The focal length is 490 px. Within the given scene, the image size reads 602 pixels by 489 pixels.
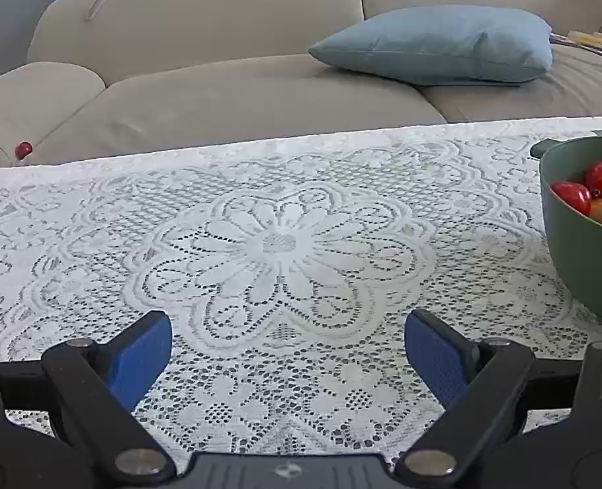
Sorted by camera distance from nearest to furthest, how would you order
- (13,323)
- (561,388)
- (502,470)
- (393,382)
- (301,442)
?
(502,470), (561,388), (301,442), (393,382), (13,323)

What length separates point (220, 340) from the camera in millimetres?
320

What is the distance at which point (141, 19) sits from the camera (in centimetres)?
122.7

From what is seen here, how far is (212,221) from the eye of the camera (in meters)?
0.459

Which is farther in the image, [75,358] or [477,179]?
[477,179]

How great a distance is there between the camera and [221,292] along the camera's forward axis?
0.368 meters

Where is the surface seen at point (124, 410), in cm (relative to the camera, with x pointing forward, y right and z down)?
(7.5, -2.9, 2.8)

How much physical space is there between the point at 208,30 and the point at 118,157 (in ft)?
2.460

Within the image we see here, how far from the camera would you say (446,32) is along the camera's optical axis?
0.798 meters

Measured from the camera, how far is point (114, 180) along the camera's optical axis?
0.579 m

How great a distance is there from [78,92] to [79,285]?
0.892 m

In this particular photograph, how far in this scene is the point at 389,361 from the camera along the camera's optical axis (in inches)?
11.46

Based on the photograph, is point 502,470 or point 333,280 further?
point 333,280

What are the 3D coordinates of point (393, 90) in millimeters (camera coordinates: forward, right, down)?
(835, 165, -269)

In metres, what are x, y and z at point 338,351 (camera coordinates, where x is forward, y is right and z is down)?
(0.304, 0.023, 0.067)

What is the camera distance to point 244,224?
44.9cm

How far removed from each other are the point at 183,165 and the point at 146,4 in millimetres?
887

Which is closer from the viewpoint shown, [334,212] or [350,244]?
[350,244]

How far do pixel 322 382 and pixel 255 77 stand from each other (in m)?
0.757

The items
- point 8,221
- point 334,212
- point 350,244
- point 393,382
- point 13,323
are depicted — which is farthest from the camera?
point 8,221

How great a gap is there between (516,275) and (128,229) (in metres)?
0.355

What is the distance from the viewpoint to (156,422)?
259 millimetres

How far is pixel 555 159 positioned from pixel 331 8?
108.1 centimetres
